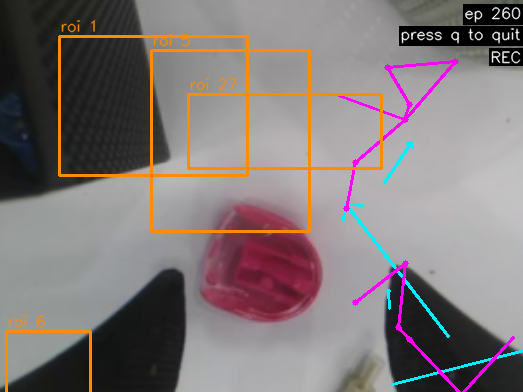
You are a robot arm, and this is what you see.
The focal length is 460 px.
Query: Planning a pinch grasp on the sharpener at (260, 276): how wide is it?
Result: Somewhere near 4.1 cm.
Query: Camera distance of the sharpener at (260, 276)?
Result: The camera is 15.7 cm from the sharpener at (260, 276).
